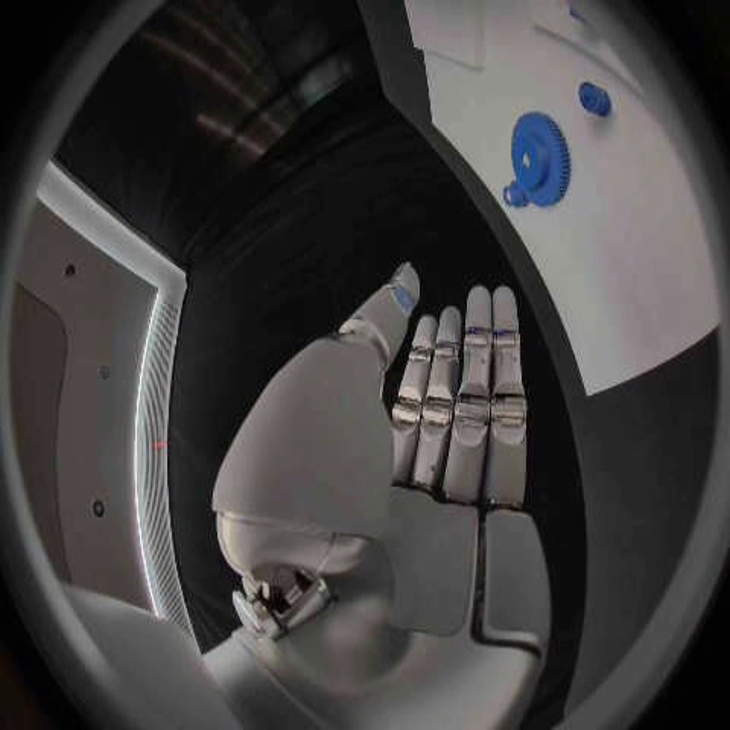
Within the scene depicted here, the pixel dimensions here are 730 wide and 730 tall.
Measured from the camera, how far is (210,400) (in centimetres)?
92.1

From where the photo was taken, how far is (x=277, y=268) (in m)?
0.924

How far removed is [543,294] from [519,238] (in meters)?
0.055

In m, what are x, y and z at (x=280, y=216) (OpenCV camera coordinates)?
(-0.498, -0.684, 1.002)

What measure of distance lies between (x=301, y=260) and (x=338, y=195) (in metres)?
0.337

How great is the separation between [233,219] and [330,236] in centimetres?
89.9

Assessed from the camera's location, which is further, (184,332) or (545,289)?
(184,332)

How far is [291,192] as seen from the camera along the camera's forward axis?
1018mm

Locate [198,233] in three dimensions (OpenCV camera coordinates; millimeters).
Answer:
(-1243, -777, 1087)

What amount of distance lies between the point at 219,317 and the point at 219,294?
0.145 m

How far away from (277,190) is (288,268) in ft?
1.932

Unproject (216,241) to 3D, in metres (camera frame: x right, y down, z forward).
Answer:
(-1.139, -0.753, 1.198)

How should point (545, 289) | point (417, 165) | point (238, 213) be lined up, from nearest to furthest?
point (545, 289) < point (417, 165) < point (238, 213)

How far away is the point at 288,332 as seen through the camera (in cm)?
82.8

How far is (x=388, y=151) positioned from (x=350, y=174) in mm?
229

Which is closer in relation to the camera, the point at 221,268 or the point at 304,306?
the point at 304,306

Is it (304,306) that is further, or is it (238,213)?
(238,213)

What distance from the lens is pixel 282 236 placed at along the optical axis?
3.158ft

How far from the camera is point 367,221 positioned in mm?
816

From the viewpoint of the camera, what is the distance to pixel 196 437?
91.3 cm

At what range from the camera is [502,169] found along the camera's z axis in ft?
0.483

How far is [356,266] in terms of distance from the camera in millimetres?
787

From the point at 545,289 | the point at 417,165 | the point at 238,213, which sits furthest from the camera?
the point at 238,213
